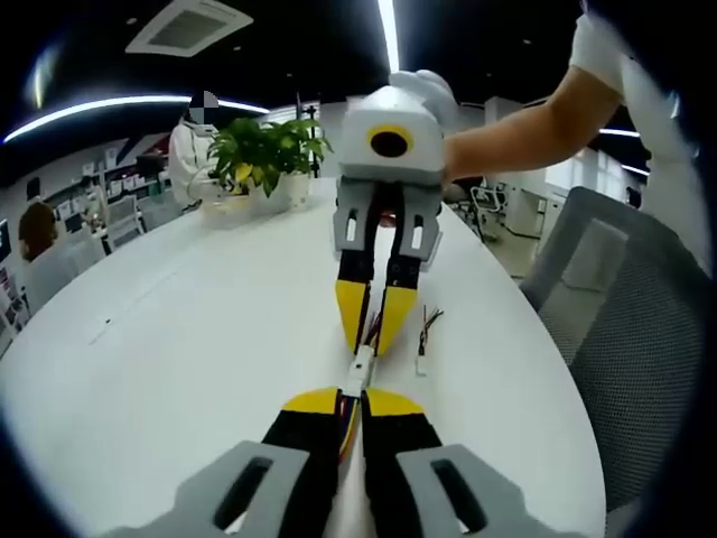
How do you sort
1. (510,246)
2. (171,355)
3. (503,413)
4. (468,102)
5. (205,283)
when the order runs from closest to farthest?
(503,413) < (171,355) < (205,283) < (510,246) < (468,102)

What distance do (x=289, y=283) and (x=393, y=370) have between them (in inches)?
7.54

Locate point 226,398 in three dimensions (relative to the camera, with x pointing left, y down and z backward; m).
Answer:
(0.104, 0.097, -0.151)

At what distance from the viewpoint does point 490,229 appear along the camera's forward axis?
2996 mm

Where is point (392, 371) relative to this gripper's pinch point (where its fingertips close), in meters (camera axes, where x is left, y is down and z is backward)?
(-0.032, 0.026, -0.056)

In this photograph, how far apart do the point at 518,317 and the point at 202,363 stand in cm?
33.9

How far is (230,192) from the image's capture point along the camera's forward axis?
589mm

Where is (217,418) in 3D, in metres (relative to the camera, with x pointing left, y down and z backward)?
(0.105, 0.107, -0.133)

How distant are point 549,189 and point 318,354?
378.9 centimetres

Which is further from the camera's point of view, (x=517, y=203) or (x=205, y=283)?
(x=517, y=203)

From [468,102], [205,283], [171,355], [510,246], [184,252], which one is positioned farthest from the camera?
[468,102]

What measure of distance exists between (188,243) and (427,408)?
2.110 feet

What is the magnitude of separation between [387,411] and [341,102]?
18.500ft

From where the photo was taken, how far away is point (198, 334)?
21.5 cm

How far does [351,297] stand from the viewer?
0.532ft

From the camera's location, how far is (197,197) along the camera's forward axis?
108.4cm

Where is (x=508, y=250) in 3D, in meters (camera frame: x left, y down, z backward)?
(-1.808, -0.321, -2.409)

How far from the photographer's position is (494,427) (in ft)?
0.40

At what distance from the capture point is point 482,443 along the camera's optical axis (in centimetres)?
11.3

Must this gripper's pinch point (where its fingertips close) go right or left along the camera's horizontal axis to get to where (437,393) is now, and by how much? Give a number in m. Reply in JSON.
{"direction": "right", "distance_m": 0.064}

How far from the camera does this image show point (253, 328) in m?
0.23

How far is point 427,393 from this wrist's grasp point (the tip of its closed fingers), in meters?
0.07

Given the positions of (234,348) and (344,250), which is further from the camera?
(234,348)

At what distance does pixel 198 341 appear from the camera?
207mm

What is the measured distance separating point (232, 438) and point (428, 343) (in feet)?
0.60

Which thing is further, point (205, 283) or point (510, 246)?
point (510, 246)

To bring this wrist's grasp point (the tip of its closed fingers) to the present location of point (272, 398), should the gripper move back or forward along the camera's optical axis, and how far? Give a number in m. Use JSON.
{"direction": "forward", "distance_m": 0.032}
